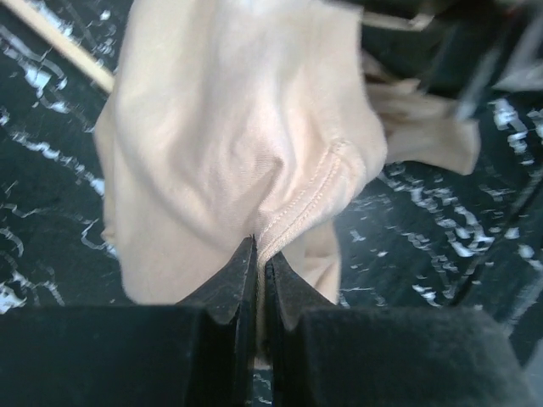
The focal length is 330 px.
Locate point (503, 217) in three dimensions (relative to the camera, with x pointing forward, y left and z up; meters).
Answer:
(0.378, -0.274, -0.014)

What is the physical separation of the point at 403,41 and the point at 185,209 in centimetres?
14.2

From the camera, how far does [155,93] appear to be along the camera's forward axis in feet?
0.677

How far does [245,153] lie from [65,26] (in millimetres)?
249

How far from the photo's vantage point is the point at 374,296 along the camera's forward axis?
0.346 metres

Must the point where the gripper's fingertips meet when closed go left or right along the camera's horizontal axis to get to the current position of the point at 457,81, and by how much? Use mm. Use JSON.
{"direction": "right", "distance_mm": 86}

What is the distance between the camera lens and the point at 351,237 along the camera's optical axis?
0.340m

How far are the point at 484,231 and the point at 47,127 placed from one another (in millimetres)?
454

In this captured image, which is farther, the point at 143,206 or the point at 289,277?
the point at 143,206

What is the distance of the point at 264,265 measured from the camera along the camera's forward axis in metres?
0.111

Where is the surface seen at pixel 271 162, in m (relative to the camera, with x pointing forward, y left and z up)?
(0.148, -0.003, 0.019)

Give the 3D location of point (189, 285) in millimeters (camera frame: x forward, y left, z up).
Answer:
(185, 42, -44)

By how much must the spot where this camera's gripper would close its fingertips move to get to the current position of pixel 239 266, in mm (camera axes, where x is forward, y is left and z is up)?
(-42, 6, -1)

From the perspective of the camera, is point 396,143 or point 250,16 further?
point 396,143

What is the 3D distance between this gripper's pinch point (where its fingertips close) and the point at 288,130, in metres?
0.056

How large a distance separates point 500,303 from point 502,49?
347mm

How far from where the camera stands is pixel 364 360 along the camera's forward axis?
30 mm

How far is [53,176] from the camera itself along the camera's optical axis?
0.285 metres

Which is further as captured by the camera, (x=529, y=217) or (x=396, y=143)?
(x=529, y=217)

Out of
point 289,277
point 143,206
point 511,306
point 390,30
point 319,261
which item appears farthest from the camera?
point 511,306

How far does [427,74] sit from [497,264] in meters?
0.327

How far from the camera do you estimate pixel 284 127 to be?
0.154 meters

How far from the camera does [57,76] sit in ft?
0.934

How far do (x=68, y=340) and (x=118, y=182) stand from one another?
0.667 feet

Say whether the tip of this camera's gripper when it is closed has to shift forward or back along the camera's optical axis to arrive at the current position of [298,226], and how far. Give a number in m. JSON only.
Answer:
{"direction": "back", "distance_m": 0.019}

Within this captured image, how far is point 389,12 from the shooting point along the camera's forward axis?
0.197 metres

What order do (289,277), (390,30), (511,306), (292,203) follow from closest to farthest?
(289,277) < (292,203) < (390,30) < (511,306)
